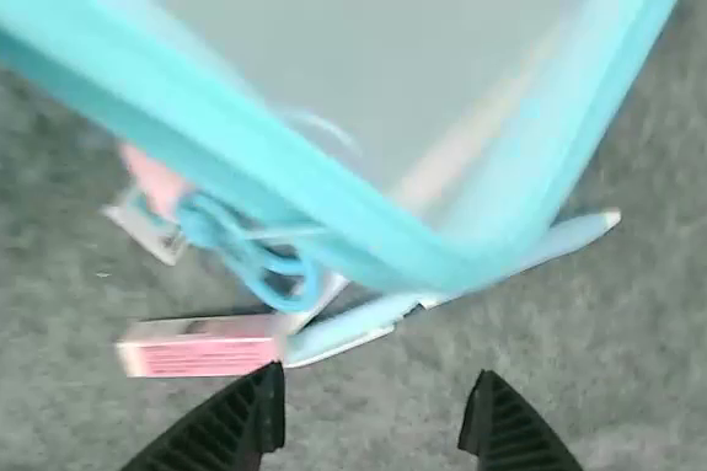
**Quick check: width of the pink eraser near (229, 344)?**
2 cm

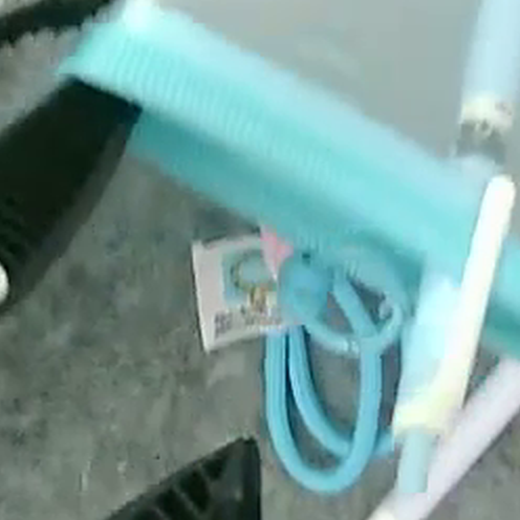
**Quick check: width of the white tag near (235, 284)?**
2 cm

